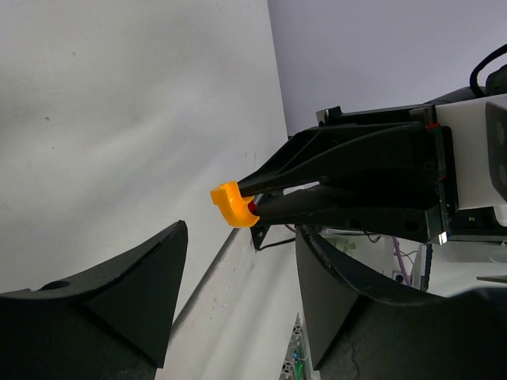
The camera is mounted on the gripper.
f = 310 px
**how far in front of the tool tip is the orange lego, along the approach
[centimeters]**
2.6

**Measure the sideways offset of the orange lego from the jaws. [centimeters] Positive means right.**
-0.6

